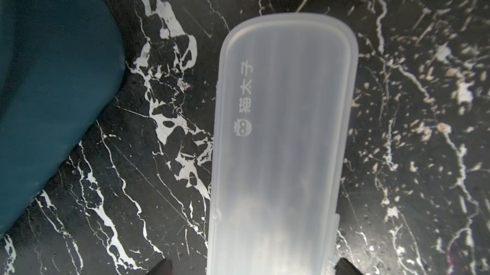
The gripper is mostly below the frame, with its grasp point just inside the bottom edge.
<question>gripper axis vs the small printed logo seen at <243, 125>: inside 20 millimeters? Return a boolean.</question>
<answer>false</answer>
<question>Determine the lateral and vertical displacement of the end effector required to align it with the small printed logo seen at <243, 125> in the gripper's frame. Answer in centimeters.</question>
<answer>0.9 centimeters to the left, 5.3 centimeters up.</answer>
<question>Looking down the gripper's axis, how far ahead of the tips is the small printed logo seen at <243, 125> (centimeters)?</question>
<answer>Roughly 5.8 centimeters.</answer>
